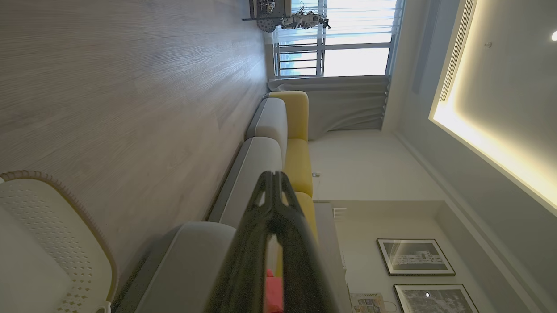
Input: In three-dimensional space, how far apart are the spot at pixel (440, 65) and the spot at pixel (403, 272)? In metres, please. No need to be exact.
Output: 2.68 metres
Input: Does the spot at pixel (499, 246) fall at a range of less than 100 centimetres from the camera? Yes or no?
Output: no
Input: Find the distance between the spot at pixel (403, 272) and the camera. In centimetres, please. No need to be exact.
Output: 213 centimetres
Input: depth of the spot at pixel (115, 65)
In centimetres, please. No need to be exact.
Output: 60 centimetres
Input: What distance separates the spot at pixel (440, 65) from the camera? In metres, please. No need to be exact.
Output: 2.87 metres
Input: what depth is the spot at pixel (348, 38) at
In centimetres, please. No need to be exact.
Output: 343 centimetres
